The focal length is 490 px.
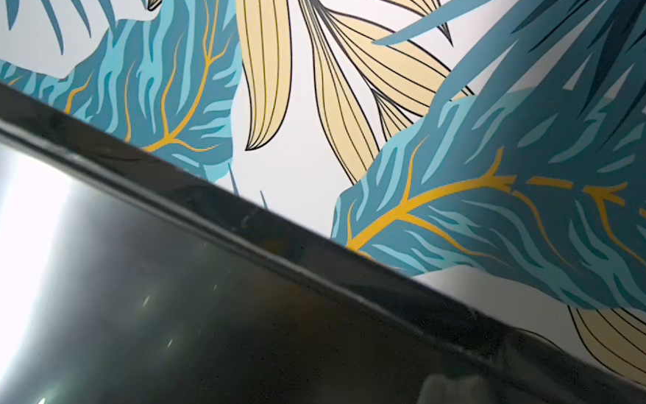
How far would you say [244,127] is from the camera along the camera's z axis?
1.824ft

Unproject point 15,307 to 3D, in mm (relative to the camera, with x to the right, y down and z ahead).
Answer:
(-75, 23, 158)

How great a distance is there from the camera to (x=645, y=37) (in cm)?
29.0

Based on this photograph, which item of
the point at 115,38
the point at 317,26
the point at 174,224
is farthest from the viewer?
the point at 115,38

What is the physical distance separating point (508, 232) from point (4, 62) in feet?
2.094

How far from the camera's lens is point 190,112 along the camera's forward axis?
1.922 ft

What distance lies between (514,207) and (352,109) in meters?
0.174

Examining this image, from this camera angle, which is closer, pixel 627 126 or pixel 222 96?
pixel 627 126

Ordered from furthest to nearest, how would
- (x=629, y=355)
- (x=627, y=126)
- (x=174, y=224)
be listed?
(x=629, y=355), (x=627, y=126), (x=174, y=224)

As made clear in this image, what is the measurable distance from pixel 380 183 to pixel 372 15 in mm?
165

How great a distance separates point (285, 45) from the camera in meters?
0.464

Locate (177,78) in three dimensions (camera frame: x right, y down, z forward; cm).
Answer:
(-14.6, -12.5, 56.4)

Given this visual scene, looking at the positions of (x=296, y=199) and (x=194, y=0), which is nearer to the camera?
(x=194, y=0)

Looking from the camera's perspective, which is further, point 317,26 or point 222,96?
point 222,96

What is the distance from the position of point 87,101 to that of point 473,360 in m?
0.649

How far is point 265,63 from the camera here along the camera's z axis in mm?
487

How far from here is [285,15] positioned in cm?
44.3

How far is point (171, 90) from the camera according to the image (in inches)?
22.85

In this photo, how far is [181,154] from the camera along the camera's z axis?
2.093 feet

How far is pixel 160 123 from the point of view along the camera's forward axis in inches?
24.62

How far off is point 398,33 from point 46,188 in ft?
1.010

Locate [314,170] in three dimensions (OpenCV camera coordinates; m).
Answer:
(-0.005, -0.033, 0.538)

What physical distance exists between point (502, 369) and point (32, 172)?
0.118 metres
